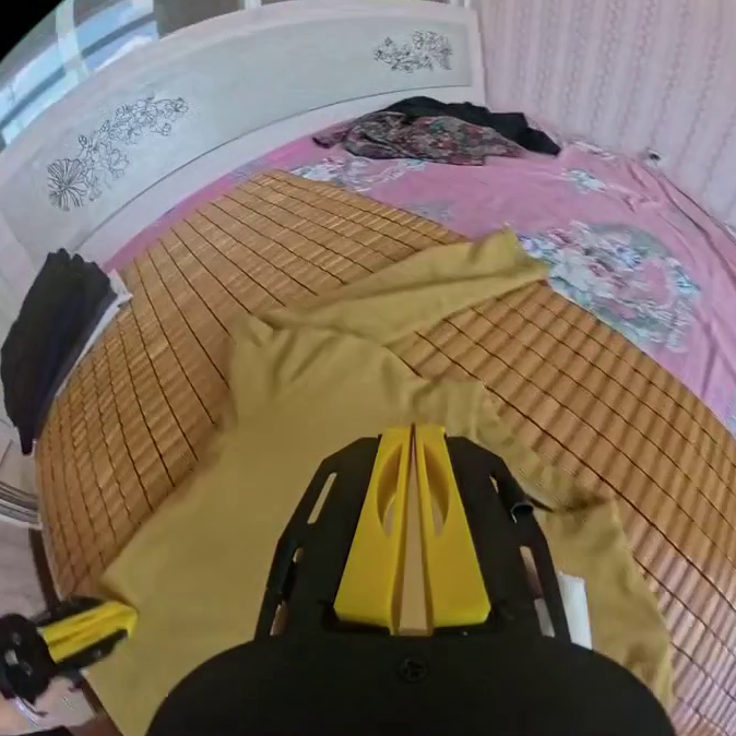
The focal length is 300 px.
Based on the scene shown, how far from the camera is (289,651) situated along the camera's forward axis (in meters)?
0.039

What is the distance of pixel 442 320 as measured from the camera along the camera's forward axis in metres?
0.347

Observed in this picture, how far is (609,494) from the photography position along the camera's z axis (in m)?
0.203

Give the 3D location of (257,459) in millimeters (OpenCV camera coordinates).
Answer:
(-112, 85, 284)

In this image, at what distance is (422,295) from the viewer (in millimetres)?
375

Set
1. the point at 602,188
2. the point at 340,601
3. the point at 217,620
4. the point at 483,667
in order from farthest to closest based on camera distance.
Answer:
the point at 602,188 → the point at 217,620 → the point at 340,601 → the point at 483,667

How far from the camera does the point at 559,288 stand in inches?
14.24

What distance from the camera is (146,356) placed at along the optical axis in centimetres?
41.4

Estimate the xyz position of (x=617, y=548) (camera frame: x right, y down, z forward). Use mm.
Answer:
(216, 149, 174)

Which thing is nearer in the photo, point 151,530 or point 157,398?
point 151,530

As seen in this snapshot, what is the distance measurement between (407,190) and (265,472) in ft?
1.849

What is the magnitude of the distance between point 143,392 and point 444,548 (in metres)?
0.457

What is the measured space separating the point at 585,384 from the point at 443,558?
302 mm

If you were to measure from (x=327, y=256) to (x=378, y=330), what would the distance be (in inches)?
7.17

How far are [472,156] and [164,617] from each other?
3.237 feet

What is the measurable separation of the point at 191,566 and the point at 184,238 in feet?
2.222

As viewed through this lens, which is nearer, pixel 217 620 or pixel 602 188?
pixel 217 620

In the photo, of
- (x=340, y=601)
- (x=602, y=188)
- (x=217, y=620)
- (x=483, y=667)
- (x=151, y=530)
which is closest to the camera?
(x=483, y=667)

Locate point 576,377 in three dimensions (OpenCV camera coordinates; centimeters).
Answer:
(22.0, 0.2, 27.9)

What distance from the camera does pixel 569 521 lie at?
0.649ft

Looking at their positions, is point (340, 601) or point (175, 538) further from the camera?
point (175, 538)

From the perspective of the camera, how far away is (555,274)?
381mm

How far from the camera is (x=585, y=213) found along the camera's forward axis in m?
0.487
